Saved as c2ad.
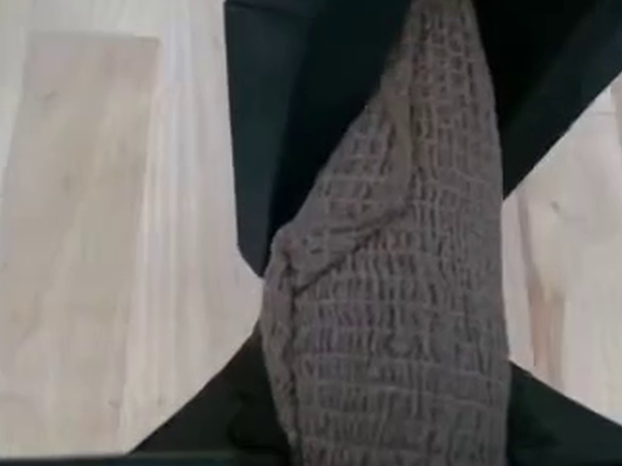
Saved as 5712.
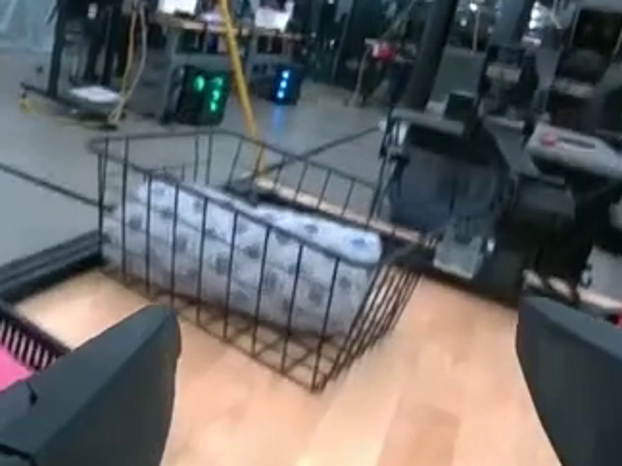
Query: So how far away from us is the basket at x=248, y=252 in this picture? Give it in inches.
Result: 20.8
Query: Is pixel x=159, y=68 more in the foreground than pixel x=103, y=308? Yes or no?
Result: no
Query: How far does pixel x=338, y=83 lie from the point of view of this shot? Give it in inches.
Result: 213.1
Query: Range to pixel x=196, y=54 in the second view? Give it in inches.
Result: 198.0
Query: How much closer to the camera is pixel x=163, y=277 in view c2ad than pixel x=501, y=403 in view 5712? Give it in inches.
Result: 12.9
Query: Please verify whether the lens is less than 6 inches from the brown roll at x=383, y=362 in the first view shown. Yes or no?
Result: yes
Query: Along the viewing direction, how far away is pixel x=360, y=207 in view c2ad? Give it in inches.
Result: 2.8
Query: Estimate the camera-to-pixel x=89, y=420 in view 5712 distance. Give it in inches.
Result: 2.7
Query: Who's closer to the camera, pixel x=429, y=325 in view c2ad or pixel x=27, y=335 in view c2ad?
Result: pixel x=429, y=325 in view c2ad
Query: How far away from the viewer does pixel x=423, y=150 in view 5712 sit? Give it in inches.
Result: 47.9
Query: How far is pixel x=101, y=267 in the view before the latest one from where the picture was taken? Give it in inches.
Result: 7.9
